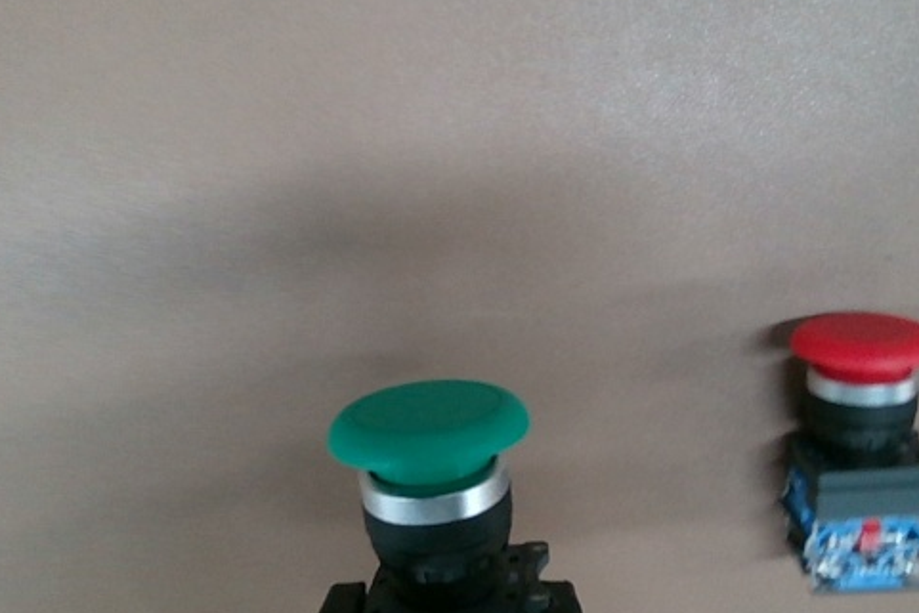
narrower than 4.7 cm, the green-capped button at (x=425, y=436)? yep
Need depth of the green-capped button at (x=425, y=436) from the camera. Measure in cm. around 13.6 cm
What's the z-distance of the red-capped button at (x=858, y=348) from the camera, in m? around 0.197 m
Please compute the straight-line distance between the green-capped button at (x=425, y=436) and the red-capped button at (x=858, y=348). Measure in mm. around 127 mm
